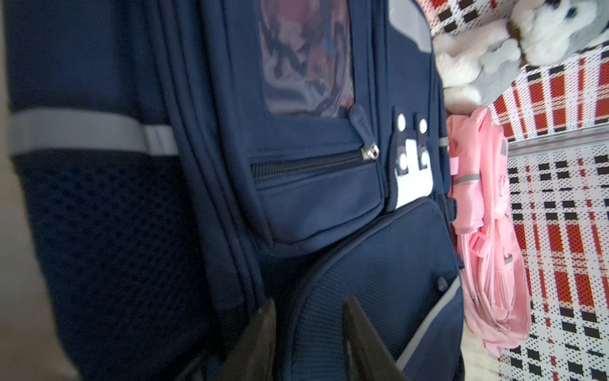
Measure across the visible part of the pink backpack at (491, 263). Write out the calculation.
Real size ≈ 42.1 cm
Opposite edges: (471, 116), (503, 348)
Apparent size = √((503 - 471)² + (348 - 116)²) = 234 px
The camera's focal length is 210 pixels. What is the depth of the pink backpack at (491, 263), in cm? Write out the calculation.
Distance = focal length × real size / apparent size = 210 × 42.1 / 234 = 37.8 cm
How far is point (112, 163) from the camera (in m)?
0.066
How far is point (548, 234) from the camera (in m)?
0.586
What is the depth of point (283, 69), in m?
0.107
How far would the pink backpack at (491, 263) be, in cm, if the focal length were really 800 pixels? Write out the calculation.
Distance = focal length × real size / apparent size = 800 × 42.1 / 234 = 143.9 cm
